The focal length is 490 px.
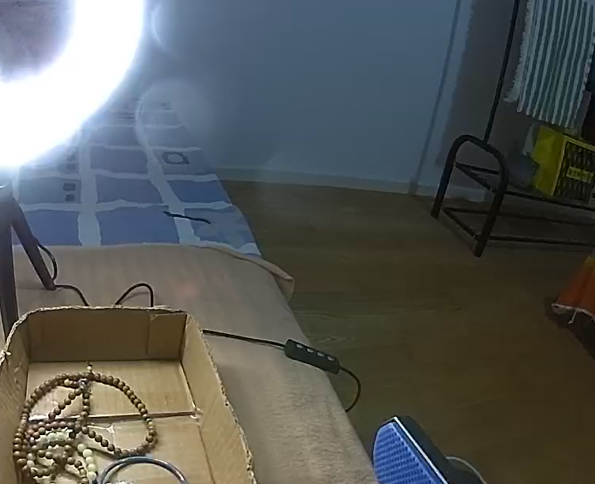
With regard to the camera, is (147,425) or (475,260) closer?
(147,425)

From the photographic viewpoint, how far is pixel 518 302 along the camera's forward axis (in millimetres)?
1556

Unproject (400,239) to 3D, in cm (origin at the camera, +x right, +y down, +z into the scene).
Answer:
(38.5, -1.1, 177.6)

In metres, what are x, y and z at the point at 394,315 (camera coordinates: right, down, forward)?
(0.277, 0.198, 1.331)

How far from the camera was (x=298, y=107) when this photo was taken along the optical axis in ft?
6.182

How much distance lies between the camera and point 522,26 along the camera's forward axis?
1624 mm

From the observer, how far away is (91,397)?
1.297ft

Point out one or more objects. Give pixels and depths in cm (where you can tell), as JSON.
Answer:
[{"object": "clothes rack", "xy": [585, 54]}, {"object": "open cardboard box", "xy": [9, 394], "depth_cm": 32.8}, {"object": "switch", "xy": [304, 350], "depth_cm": 54.7}, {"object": "black tripod", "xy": [3, 259], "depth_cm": 40.7}]

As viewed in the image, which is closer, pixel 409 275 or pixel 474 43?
pixel 409 275

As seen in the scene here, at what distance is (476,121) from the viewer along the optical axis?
7.182ft

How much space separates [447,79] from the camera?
6.684ft

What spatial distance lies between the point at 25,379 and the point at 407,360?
96.1cm

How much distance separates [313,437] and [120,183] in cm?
64.4

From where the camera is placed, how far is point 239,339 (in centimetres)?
54.3

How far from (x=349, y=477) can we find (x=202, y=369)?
0.562 ft

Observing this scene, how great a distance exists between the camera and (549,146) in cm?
190.7

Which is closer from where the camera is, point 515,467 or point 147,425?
point 147,425

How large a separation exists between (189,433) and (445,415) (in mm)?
784
